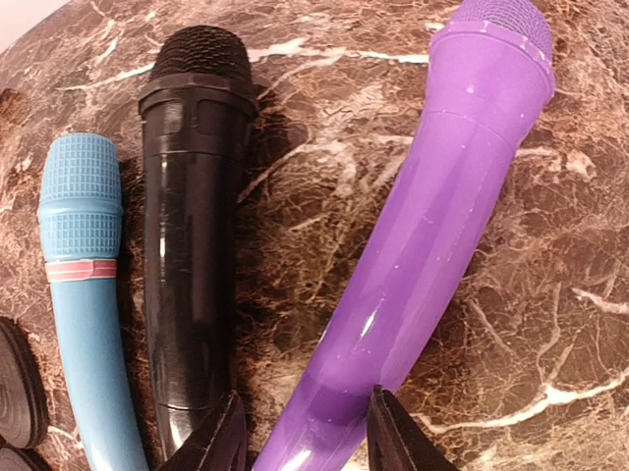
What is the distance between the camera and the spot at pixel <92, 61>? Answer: Roughly 18.6 centimetres from the viewpoint.
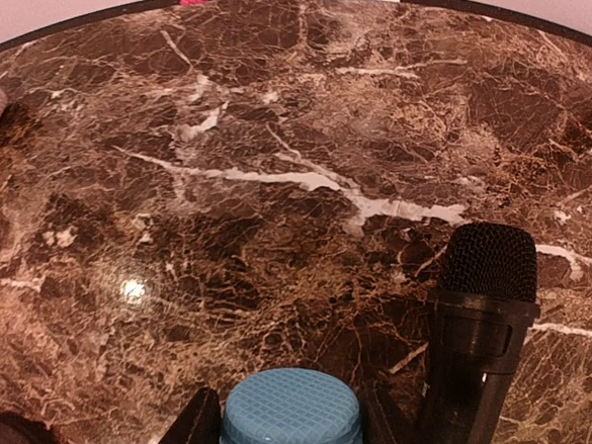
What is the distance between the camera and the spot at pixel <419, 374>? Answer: Roughly 14.9 centimetres from the viewpoint.
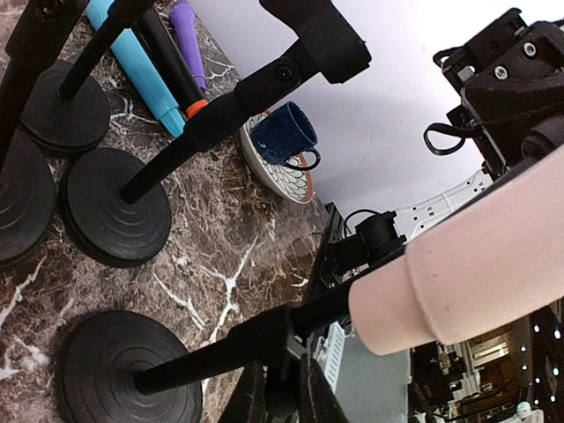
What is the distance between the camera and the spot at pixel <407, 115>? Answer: Roughly 63.4 centimetres from the viewpoint.
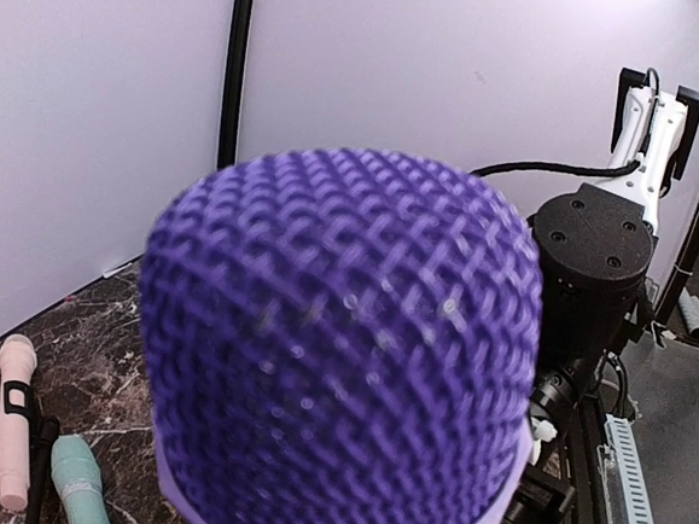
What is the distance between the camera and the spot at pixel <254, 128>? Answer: Roughly 87.0 centimetres from the viewpoint.
